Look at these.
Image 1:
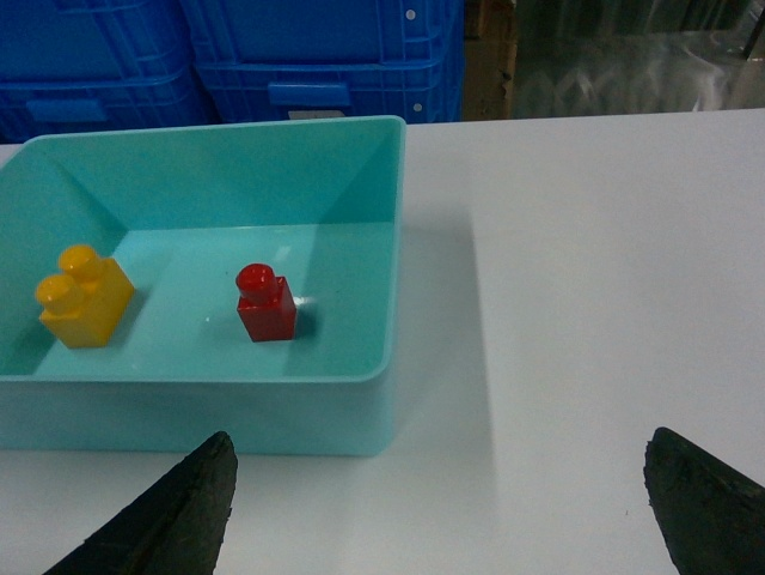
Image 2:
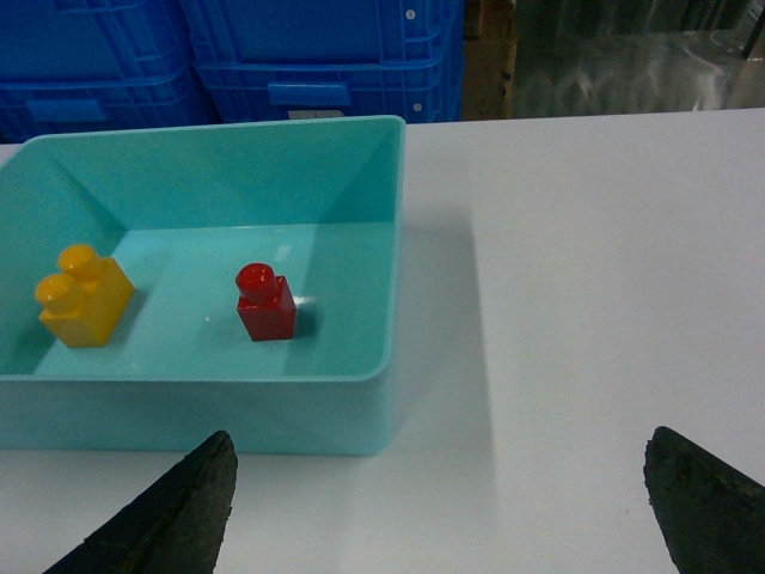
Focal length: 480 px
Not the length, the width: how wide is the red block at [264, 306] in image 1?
3.7 centimeters
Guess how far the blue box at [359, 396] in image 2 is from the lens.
22.7 centimeters
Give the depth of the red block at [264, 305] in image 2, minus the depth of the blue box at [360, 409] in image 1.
9.4 centimeters
